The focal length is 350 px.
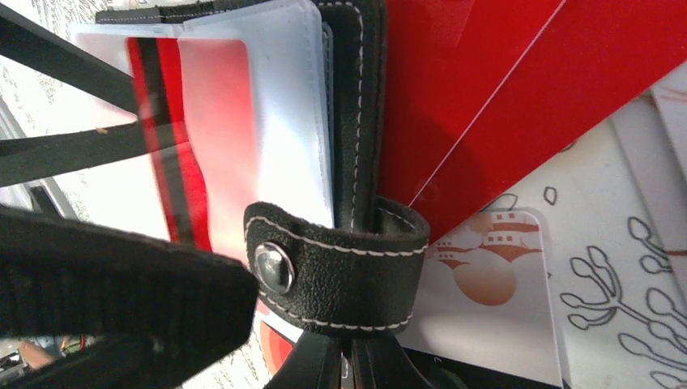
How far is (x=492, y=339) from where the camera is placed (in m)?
0.074

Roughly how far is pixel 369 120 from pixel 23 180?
4.67 inches

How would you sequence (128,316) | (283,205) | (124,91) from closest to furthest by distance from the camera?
(128,316) < (283,205) < (124,91)

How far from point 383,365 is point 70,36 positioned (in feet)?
0.799

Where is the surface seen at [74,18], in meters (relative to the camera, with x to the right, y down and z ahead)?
(-0.145, -0.096, 0.185)

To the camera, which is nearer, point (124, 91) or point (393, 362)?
point (393, 362)

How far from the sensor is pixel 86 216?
28.9cm

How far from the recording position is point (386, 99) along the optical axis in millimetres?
73

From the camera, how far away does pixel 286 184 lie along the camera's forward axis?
8.6 centimetres

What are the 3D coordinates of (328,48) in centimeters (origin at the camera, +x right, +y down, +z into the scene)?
(-0.3, -2.9, 6.8)

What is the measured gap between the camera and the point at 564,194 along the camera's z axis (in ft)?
0.192

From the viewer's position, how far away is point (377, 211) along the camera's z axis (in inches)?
3.01

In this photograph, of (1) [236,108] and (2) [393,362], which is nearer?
(2) [393,362]

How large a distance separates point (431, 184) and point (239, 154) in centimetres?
5.3

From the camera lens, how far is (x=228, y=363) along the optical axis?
170 mm

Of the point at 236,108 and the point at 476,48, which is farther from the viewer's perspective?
the point at 236,108

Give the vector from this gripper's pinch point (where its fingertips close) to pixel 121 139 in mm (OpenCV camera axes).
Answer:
(-80, -54, 25)

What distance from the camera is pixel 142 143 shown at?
0.123 metres

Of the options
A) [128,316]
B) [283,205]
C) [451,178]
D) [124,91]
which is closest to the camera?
[128,316]

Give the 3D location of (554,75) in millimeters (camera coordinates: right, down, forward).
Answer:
(32, -19, 53)

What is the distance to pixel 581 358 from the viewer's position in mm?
64

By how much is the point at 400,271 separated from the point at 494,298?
0.025m

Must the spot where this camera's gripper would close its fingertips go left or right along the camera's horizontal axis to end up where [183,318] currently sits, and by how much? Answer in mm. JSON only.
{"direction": "left", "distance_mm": 26}

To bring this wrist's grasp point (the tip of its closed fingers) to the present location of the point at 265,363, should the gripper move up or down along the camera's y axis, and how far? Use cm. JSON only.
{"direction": "down", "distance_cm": 3.6}

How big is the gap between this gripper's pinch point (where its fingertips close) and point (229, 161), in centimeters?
5.6

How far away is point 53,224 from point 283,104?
50mm
